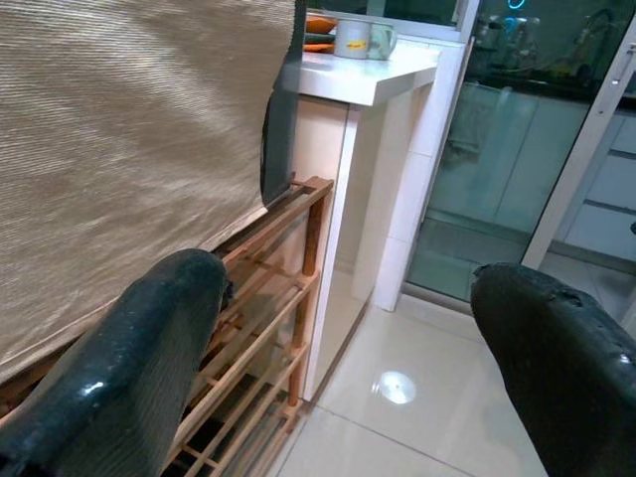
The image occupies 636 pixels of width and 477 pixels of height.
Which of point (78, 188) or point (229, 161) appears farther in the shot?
point (229, 161)

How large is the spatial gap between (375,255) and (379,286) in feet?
0.69

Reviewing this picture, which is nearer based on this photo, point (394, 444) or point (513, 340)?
point (513, 340)

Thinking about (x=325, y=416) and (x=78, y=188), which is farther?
(x=325, y=416)

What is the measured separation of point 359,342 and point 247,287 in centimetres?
67.4

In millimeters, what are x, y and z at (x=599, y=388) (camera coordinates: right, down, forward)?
(43, 24, 62)

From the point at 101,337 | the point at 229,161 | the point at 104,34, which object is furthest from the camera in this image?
the point at 229,161

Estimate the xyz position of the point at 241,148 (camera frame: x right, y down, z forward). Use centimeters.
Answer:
(-7.1, -8.0, 37.6)

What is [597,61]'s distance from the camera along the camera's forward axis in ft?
3.51

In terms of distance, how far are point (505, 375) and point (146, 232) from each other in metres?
0.26

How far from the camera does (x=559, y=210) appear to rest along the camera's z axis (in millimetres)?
1183

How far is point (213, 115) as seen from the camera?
0.32 metres

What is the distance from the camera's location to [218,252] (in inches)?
16.49

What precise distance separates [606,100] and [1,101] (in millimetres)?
1293

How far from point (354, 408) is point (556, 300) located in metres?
1.02

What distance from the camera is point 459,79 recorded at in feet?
3.28

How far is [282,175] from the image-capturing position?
0.51 meters

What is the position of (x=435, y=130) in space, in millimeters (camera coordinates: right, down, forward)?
(298, -261, 1016)

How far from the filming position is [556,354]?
71 millimetres

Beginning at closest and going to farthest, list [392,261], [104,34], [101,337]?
[101,337] → [104,34] → [392,261]

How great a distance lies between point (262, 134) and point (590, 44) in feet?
3.60

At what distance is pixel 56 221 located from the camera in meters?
0.23

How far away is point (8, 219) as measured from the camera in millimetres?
202
